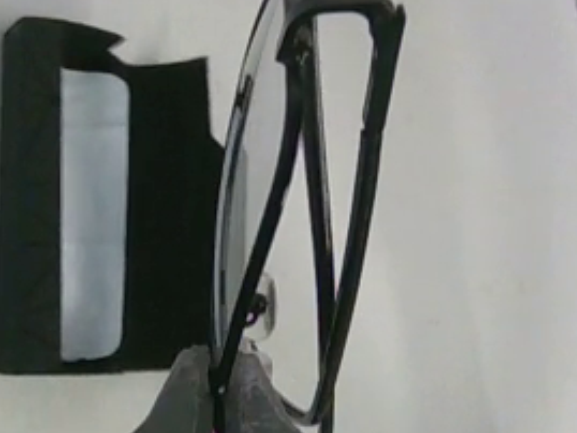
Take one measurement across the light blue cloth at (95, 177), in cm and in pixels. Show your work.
Physical size ≈ 14.0 cm
Edge pixels: (95, 71), (95, 359)
Apparent size = 359 - 71 = 288 px
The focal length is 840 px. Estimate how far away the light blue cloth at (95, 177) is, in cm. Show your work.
Distance from the camera = focal length · physical size / apparent size = 840 · 14.0 / 288 = 40.8 cm
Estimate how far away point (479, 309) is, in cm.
58.2
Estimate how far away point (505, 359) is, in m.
0.593
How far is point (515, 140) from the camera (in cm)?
64.0
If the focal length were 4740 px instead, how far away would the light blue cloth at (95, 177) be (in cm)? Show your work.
Distance from the camera = focal length · physical size / apparent size = 4740 · 14.0 / 288 = 230.4 cm
